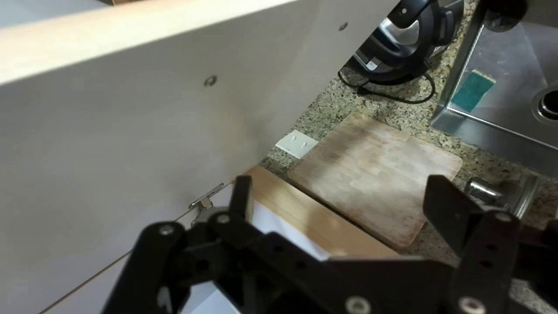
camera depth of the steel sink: 87 cm.
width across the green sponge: 7 cm.
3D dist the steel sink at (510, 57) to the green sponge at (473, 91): 13 cm.
